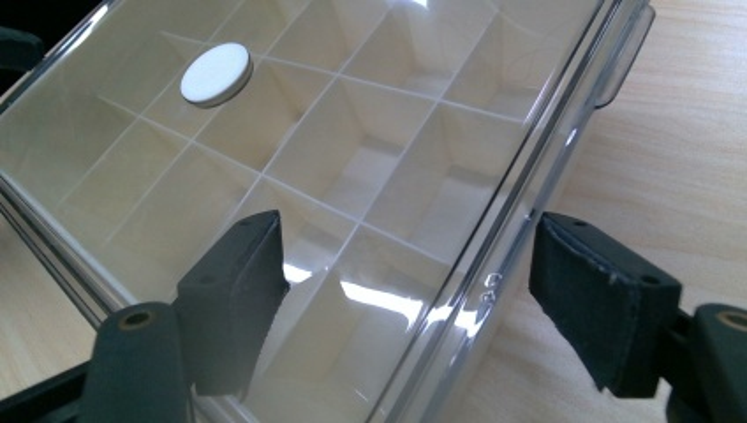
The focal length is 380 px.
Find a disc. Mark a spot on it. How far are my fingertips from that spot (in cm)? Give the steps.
Where the fingertips would meet: pixel (403, 233), depth ≈ 11.2 cm
Disc: pixel (215, 74), depth ≈ 16.6 cm
Ahead = object depth − fingertip depth = 16.6 − 11.2 = 5.4 cm
Right of the fingertips ≈ -7.7 cm
Down from the fingertips ≈ -6.6 cm
Straight-line distance = √(ahead² + right² + down²) = √(5.4² + (-7.7)² + (-6.6)²) = 11.5 cm
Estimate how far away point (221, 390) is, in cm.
7.1
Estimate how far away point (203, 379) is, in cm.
7.0
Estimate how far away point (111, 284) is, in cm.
12.7
